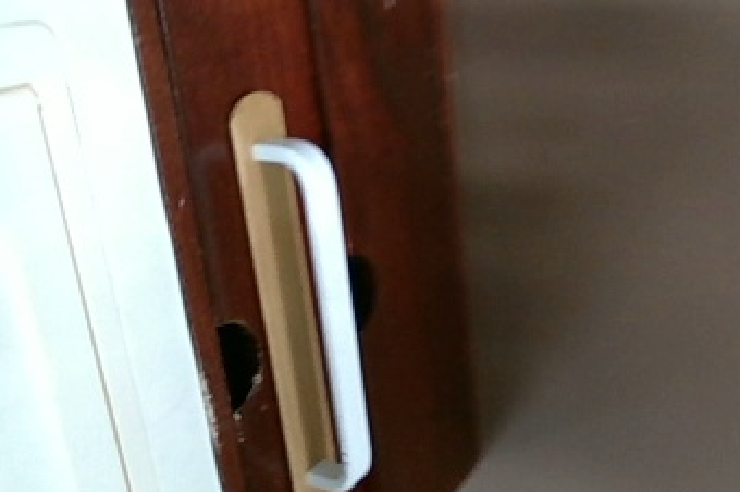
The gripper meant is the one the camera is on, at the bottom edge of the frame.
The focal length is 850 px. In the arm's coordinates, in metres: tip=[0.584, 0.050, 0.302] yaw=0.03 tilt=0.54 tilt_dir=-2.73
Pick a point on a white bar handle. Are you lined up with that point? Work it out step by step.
White bar handle: pixel (327, 312)
Spot straight below the gripper: (733, 118)
Offset right in the image ≈ -0.129 m
Offset up in the image ≈ -0.063 m
Image right, in the arm's axes = (cos(yaw), sin(yaw)) = (cos(0.03), sin(0.03)) = (1.000, 0.030)
Image up, in the arm's axes = (-sin(yaw), cos(yaw)) = (-0.030, 1.000)
Move = offset right × image right + offset up × image up = -0.129 × (1.000, 0.030) + (-0.063) × (-0.030, 1.000) = (-0.127, -0.067) m
New position = tip + move = (0.584, 0.050) + (-0.127, -0.067) = (0.457, -0.017) m
Distance to move = √((-0.127)² + (-0.067)²) = 0.144 m
Lined up (within 0.02 m)? 0.144 ≥ 0.02, so no
